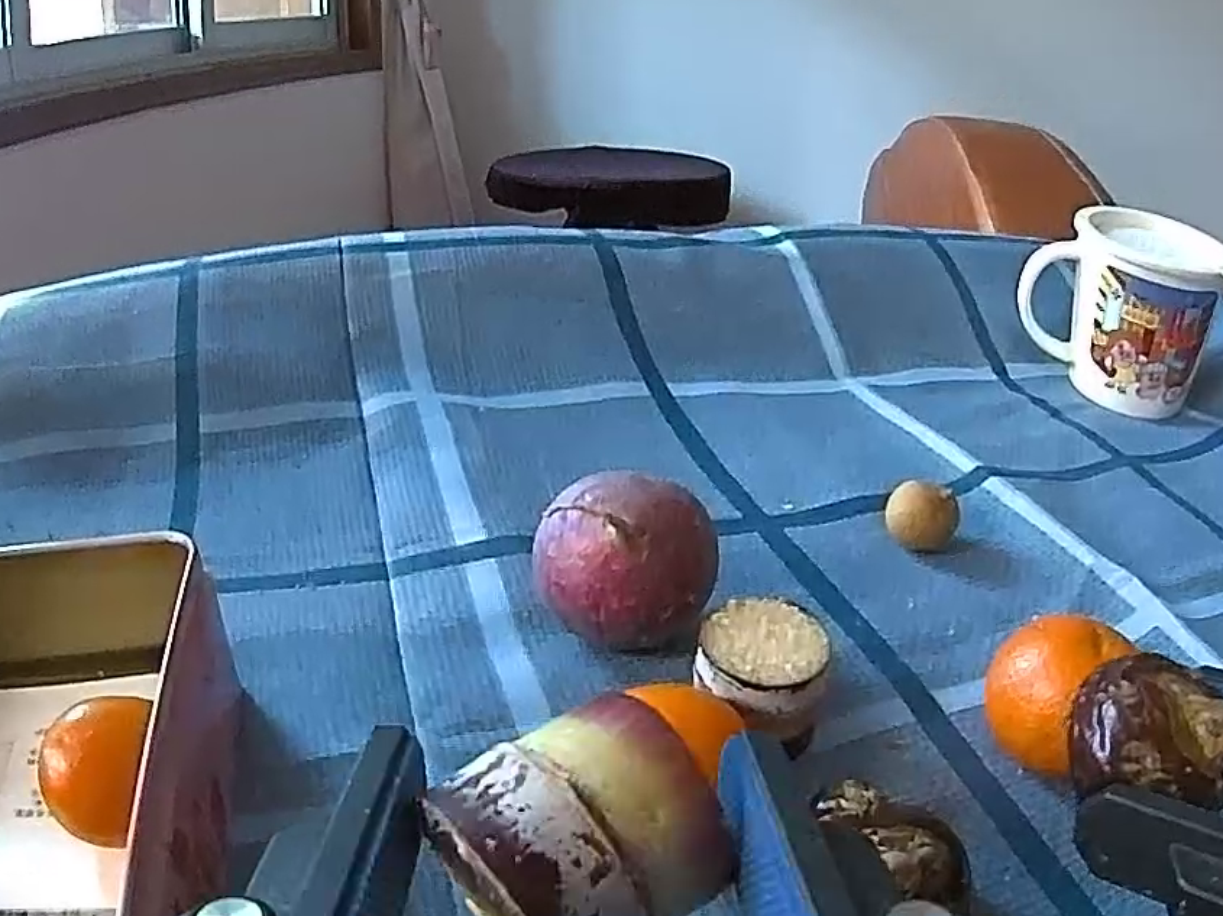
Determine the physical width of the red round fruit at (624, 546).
5.0 cm.
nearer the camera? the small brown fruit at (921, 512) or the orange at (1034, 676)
The orange.
